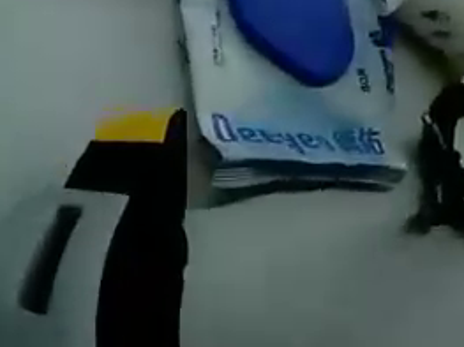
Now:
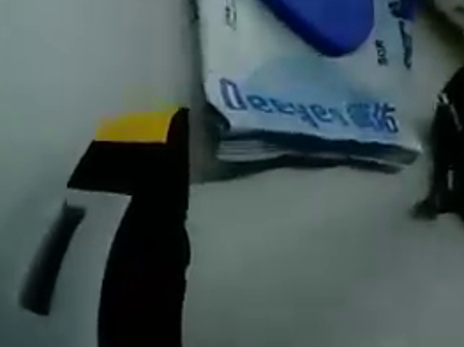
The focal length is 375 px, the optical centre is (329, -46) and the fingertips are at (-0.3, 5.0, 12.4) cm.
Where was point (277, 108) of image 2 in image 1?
[266, 138]
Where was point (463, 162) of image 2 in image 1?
[450, 177]
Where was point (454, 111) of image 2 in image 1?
[437, 130]
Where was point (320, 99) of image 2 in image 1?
[306, 127]
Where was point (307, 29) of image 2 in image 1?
[291, 63]
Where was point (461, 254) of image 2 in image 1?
[454, 265]
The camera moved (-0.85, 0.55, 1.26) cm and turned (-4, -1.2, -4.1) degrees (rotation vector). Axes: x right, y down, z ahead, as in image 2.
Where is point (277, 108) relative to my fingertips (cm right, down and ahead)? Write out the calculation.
Same point in image 1: (266, 138)
Lens distortion: too large to triangulate
Estimated depth ≈ 12.7 cm
Right of the camera ≈ -1.9 cm
Down from the camera ≈ 5.6 cm
Offset = (right, down, depth) - fingertips = (-1.9, 5.6, 12.7) - (-0.3, 5.0, 12.4) = (-1.6, 0.6, 0.3) cm
Between the fingers? yes
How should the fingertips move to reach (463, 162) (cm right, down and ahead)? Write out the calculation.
Same point in image 1: (450, 177)
Lens distortion: too large to triangulate
Estimated depth ≈ 16.3 cm
Right of the camera ≈ 6.9 cm
Down from the camera ≈ 10.8 cm
Offset = (right, down, depth) - fingertips = (6.9, 10.8, 16.3) - (-0.3, 5.0, 12.4) = (7.2, 5.8, 3.9) cm
Between the fingers? no
